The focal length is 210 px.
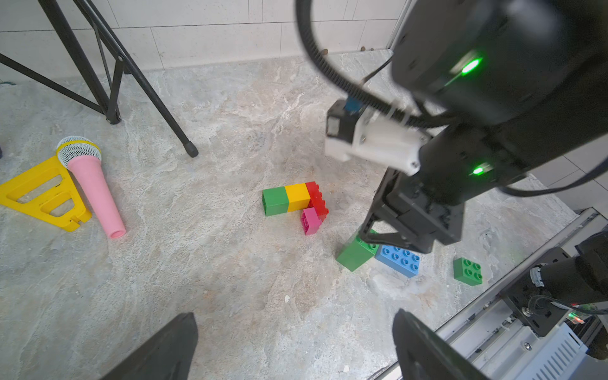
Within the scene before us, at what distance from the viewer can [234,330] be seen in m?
0.269

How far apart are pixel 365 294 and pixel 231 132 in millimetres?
374

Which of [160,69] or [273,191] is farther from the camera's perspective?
[160,69]

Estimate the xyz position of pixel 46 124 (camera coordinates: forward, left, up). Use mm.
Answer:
(387, 455, 131)

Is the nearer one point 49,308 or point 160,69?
point 49,308

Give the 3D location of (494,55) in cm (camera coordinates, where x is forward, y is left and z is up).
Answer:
(10.2, -9.6, 6.5)

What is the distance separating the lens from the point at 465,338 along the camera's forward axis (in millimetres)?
305

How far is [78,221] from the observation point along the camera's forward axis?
305mm

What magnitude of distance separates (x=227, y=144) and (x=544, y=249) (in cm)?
64.6

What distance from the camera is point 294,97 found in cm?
52.9

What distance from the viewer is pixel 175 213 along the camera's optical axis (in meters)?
0.335

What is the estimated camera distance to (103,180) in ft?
1.063

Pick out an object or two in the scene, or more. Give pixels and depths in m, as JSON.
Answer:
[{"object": "yellow triangle", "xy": [74, 202], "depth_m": 0.308}, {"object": "green end brick", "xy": [274, 201], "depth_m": 0.340}, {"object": "pink brick", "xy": [310, 221], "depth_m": 0.333}, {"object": "red brick", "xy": [316, 198], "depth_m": 0.356}, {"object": "pink microphone", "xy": [95, 191], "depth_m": 0.309}, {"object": "yellow brick", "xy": [297, 198], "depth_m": 0.350}]

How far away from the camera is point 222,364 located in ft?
0.821

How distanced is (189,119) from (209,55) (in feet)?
0.772

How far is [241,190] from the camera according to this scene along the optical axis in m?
0.373

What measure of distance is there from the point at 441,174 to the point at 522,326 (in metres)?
0.349

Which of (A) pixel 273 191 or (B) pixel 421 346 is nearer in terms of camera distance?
(B) pixel 421 346
